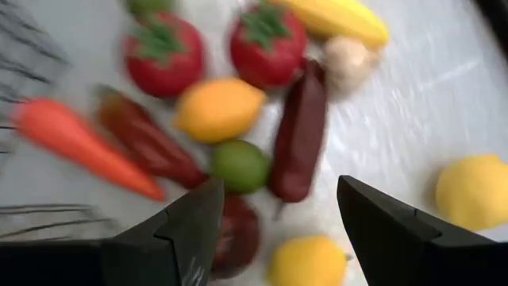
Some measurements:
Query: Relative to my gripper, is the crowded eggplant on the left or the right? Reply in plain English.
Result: Right, judging by the image.
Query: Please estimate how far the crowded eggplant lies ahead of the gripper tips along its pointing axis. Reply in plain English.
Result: Approximately 108 mm.
